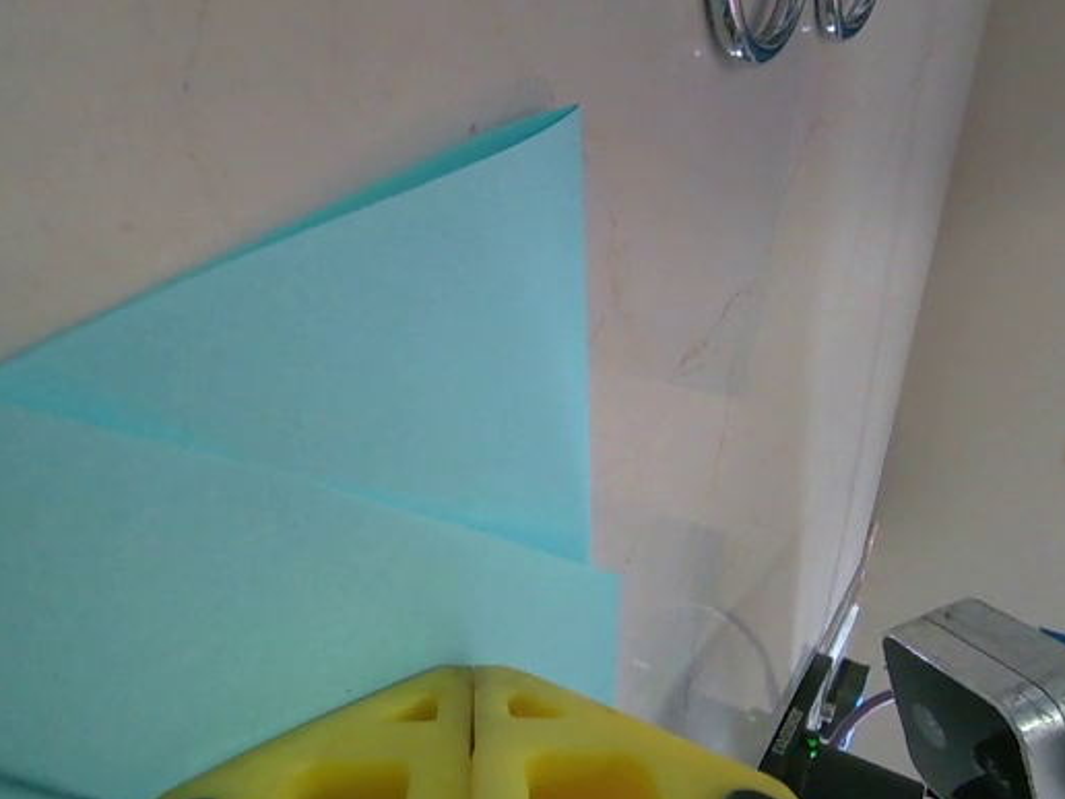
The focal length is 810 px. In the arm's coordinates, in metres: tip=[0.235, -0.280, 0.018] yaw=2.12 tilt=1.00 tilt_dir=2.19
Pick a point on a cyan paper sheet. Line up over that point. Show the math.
Cyan paper sheet: pixel (376, 389)
Where the gripper would land: (426, 688)
Offset right in the picture: about -0.006 m
Offset up in the picture: about 0.040 m
Picture right, in the arm's axes = (cos(yaw), sin(yaw)) = (cos(2.12), sin(2.12)) = (-0.522, 0.853)
Picture up, in the arm's axes = (-sin(yaw), cos(yaw)) = (-0.853, -0.522)
Move = offset right * picture right + offset up * picture up = -0.006 * (-0.522, 0.853) + 0.040 * (-0.853, -0.522) = (-0.031, -0.026) m
Goal = tip + move = (0.235, -0.280) + (-0.031, -0.026) = (0.204, -0.306) m
Length of the move = sqrt((-0.031)^2 + (-0.026)^2) = 0.040 m
Already lined up (within 0.02 m)? 0.040 >= 0.02, so no
